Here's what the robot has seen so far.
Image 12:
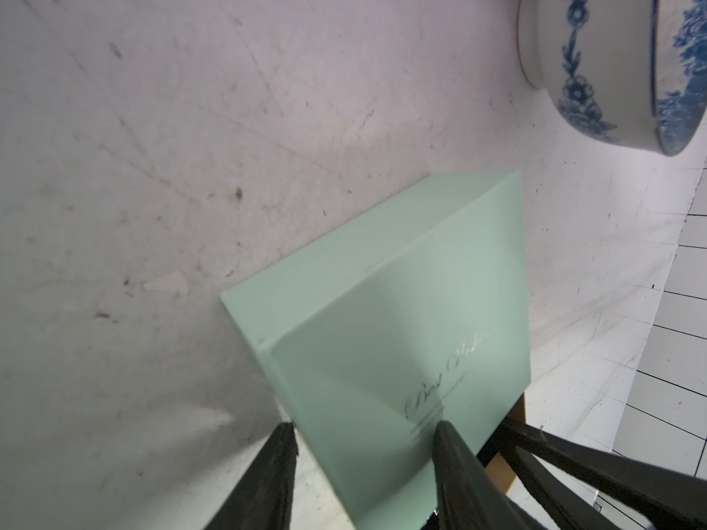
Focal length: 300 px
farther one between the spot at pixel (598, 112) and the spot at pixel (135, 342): The spot at pixel (598, 112).
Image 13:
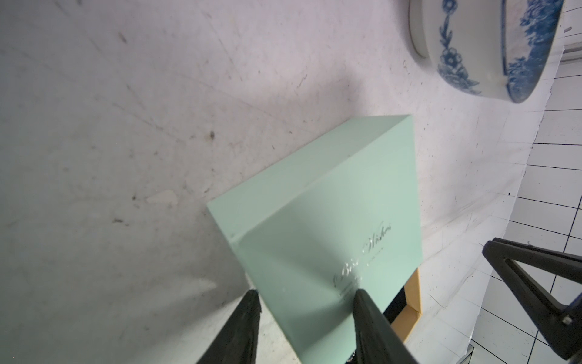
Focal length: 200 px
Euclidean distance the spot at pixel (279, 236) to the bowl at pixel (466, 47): 12.1 cm.
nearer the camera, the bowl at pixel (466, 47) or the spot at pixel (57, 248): The spot at pixel (57, 248).
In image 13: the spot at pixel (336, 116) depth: 11.0 cm.
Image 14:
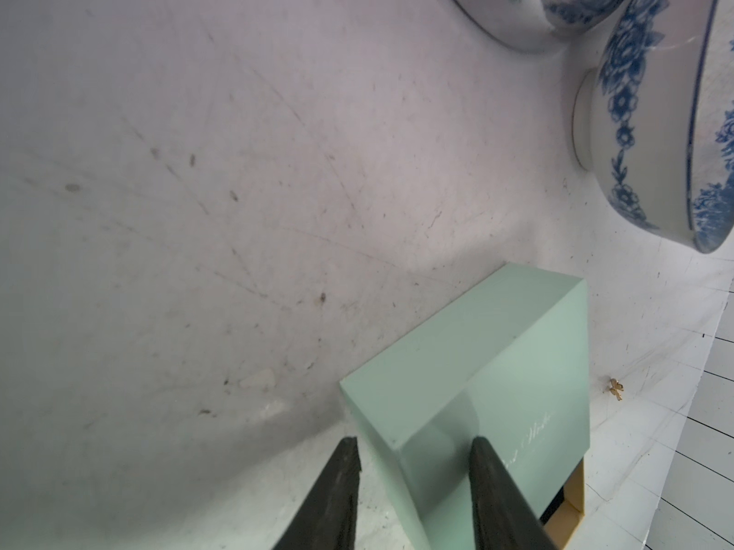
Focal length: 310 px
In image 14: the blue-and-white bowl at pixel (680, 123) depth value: 8.6 cm.
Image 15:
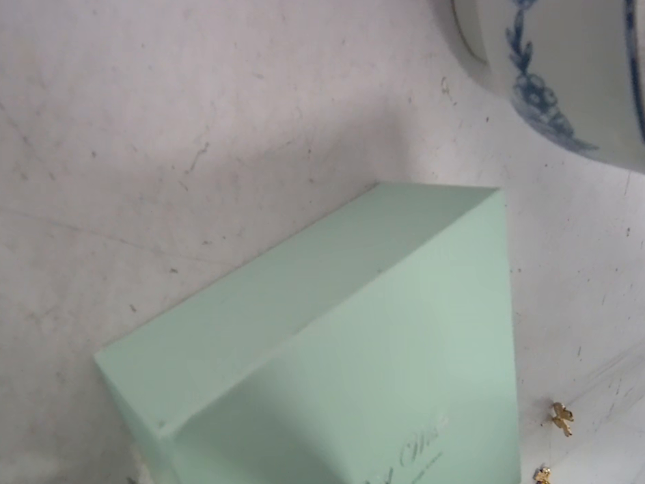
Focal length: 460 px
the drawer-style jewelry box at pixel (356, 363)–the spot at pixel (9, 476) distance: 7.0 cm.
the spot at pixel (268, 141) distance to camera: 10.5 cm.
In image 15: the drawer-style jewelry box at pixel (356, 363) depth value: 8.9 cm.
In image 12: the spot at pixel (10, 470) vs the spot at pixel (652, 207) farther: The spot at pixel (652, 207).
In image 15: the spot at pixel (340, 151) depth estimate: 12.2 cm.
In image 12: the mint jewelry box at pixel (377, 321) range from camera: 7.0 cm.
